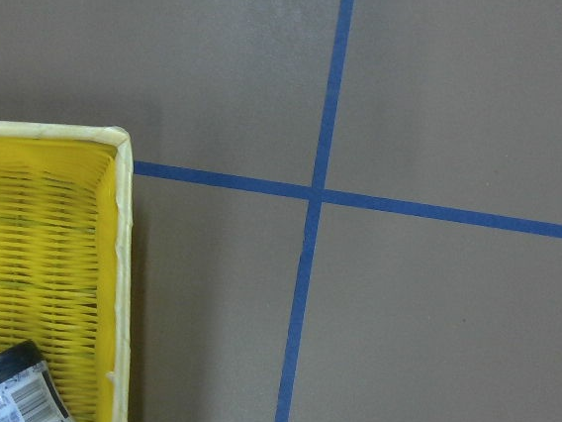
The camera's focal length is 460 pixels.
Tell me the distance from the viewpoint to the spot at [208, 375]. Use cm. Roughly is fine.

About 34cm from the camera.

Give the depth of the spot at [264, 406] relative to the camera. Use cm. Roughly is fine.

Somewhere near 34cm.

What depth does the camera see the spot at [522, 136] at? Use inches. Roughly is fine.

The spot at [522, 136] sits about 14in away.

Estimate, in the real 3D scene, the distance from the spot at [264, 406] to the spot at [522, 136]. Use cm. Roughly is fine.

Roughly 29cm in a straight line.

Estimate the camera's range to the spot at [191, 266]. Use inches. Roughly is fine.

13in from the camera.

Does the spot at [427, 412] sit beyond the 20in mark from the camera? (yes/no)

no

